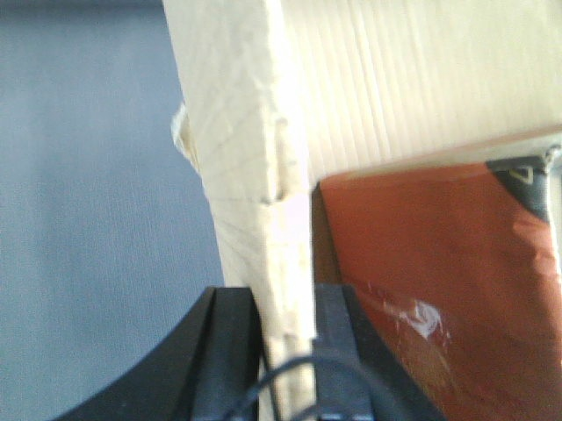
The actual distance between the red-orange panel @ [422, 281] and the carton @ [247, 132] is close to 110 millimeters.
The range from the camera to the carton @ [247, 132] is 96 millimeters.
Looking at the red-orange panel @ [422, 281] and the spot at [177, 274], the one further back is the spot at [177, 274].
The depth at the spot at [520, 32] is 293 millimeters.
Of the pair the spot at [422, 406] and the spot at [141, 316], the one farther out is the spot at [141, 316].
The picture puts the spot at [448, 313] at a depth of 160 millimeters.
